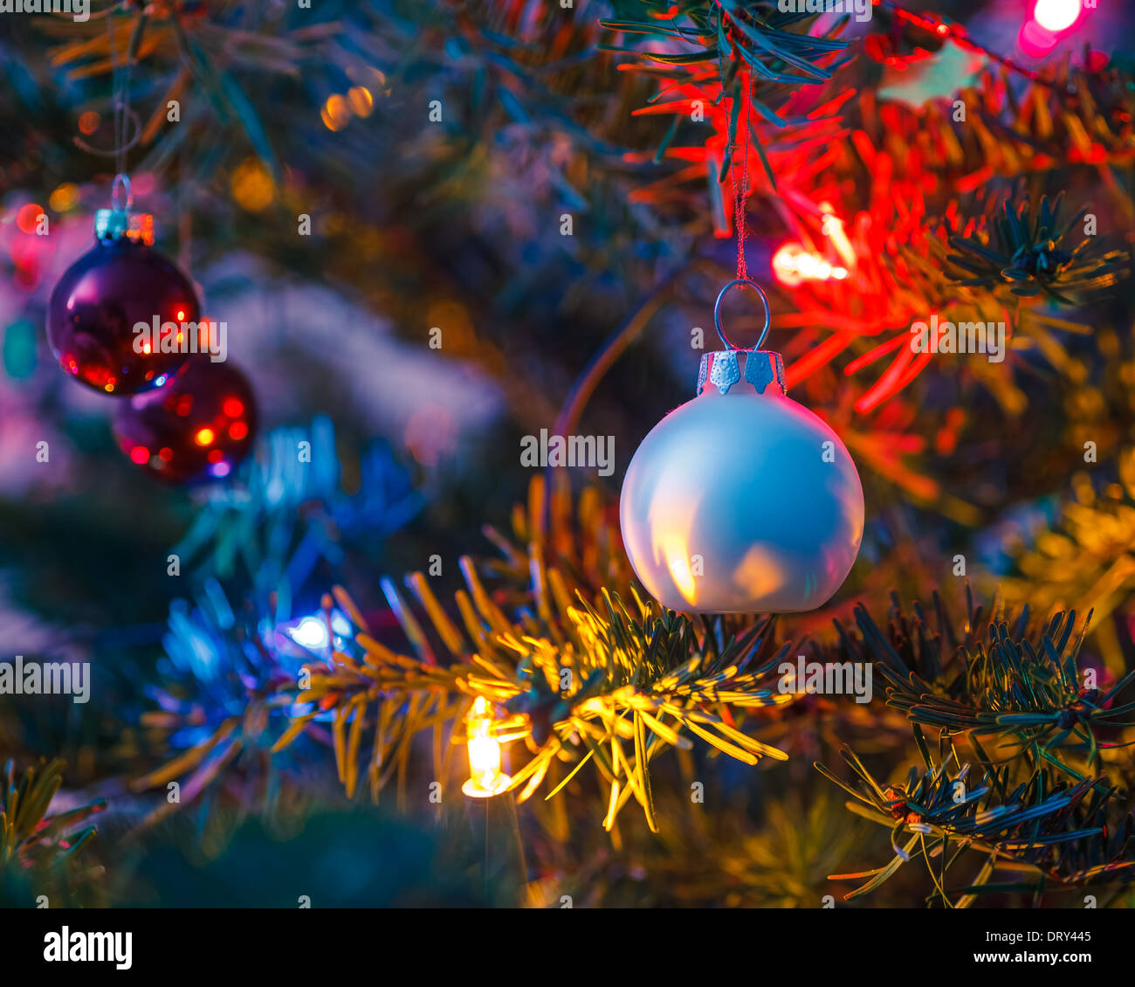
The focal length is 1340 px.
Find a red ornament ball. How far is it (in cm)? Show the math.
Location: (117, 314)
Edge pixels: (103, 392), (141, 241)
Apparent span = √((141 - 103)² + (392 - 241)²) = 156 px
Physical span ≈ 2.8 cm
Depth = focal length · physical span / apparent span = 1340 · 2.8 / 156 = 24.1 cm
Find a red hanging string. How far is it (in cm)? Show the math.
Location: (745, 181)
Edge pixels: (738, 276), (747, 72)
Apparent span = √((747 - 738)² + (276 - 72)²) = 204 px
Physical span ≈ 3.3 cm
Depth = focal length · physical span / apparent span = 1340 · 3.3 / 204 = 21.7 cm
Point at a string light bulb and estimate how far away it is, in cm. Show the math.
Location: (484, 753)
Edge pixels: (479, 696), (487, 797)
Apparent span = √((487 - 479)² + (797 - 696)²) = 101 px
Physical span ≈ 1.7 cm
Depth = focal length · physical span / apparent span = 1340 · 1.7 / 101 = 22.6 cm
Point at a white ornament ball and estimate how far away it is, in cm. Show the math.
Location: (741, 498)
Edge pixels: (739, 352), (744, 611)
Apparent span = √((744 - 739)² + (611 - 352)²) = 259 px
Physical span ≈ 3.8 cm
Depth = focal length · physical span / apparent span = 1340 · 3.8 / 259 = 19.7 cm
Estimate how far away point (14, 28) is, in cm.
30.3
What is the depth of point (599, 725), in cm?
22.3
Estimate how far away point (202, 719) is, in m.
0.271
